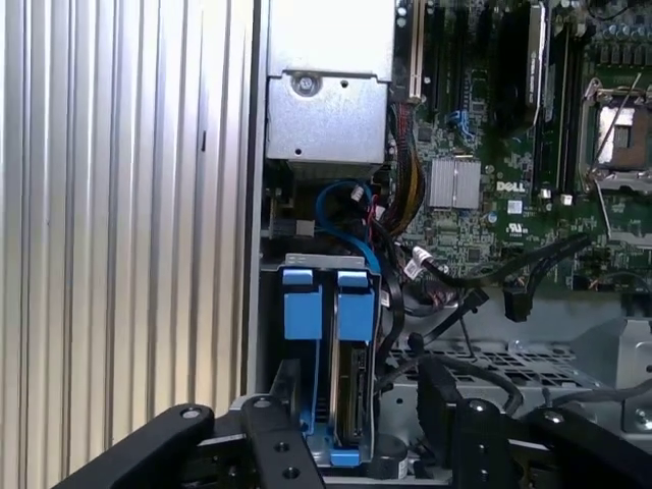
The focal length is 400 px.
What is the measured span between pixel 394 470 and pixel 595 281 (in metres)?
0.261

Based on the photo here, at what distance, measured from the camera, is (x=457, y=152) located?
359mm

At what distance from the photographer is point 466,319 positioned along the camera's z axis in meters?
0.382

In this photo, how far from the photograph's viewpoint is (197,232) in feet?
1.232

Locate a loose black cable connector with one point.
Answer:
(515, 301)

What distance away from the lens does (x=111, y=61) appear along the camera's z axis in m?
0.364

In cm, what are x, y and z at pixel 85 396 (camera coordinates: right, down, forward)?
(-22.8, 14.0, 37.6)

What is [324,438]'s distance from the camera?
24.9 centimetres

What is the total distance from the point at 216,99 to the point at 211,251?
14.1cm

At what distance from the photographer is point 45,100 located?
0.362m

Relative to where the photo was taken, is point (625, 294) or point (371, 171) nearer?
point (371, 171)

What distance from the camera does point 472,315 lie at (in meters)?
0.383

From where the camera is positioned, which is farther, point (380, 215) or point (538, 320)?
point (538, 320)

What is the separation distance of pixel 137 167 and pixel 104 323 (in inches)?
5.83

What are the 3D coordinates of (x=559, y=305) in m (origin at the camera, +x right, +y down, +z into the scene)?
(0.224, 0.054, 0.384)

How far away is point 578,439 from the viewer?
9.4cm

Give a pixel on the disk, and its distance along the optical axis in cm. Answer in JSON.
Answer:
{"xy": [348, 398], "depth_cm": 23.4}

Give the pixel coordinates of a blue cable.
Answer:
[320,208]

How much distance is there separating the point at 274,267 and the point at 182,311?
18.9cm

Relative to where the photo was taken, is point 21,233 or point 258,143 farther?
point 21,233
